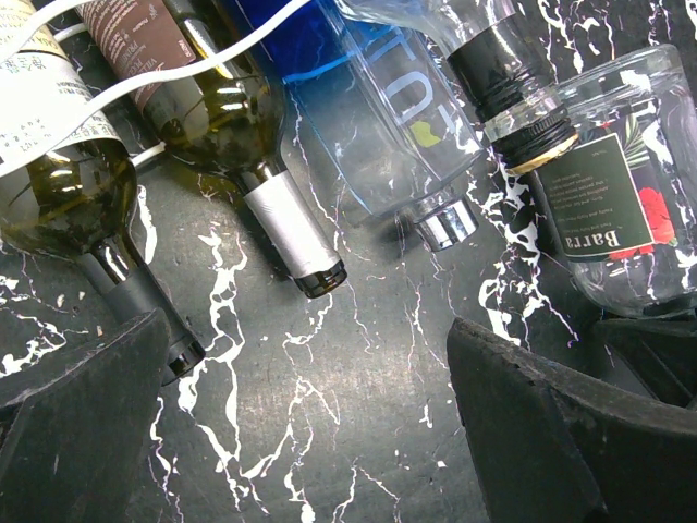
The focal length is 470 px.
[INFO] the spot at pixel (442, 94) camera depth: 27.2 centimeters
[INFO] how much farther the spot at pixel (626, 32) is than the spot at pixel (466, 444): 6.1 centimeters
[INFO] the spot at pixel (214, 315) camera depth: 28.6 centimeters
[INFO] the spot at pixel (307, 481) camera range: 29.9 centimeters
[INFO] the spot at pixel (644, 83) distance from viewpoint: 27.5 centimeters
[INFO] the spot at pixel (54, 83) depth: 20.4 centimeters
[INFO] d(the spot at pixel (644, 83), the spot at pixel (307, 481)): 30.8 centimeters
